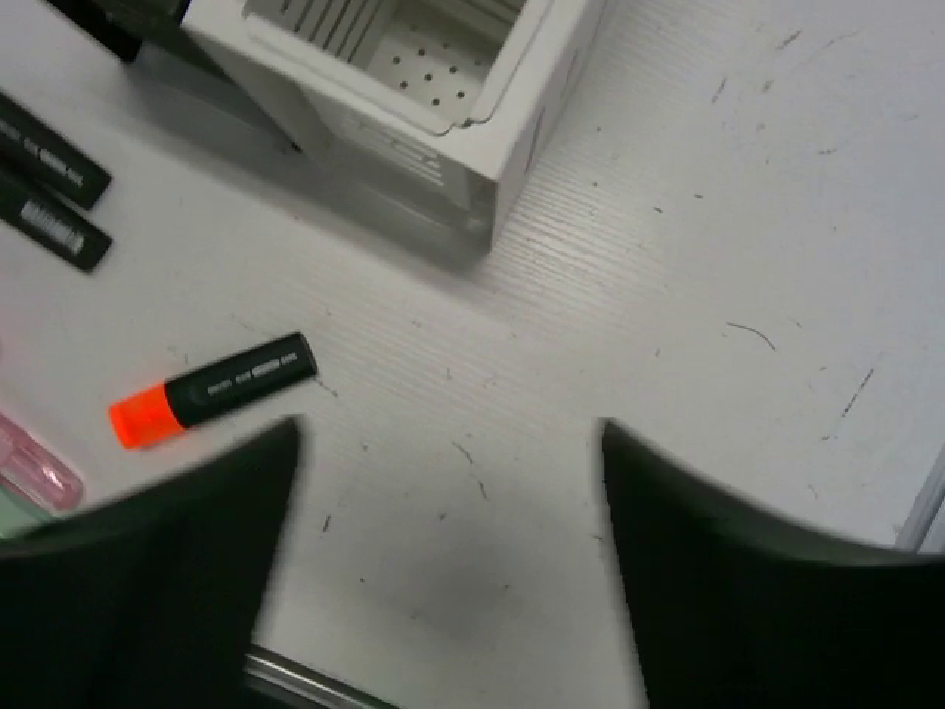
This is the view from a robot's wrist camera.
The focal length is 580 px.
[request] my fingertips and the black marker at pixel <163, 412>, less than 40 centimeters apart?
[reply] Yes
